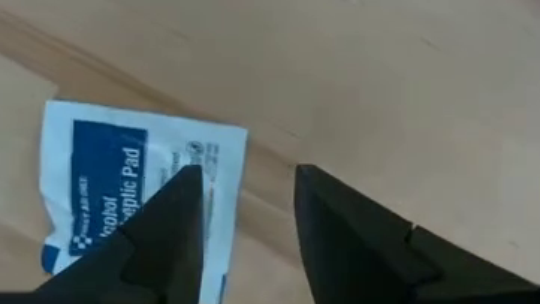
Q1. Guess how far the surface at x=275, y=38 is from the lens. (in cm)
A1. 10.8 cm

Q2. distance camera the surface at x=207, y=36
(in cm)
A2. 10.7 cm

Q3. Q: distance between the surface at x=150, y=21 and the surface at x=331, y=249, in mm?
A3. 61 mm

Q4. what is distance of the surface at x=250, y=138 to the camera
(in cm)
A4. 11.7 cm

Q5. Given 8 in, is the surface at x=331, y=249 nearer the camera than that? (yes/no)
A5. yes

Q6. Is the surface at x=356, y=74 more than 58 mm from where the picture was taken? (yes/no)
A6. yes

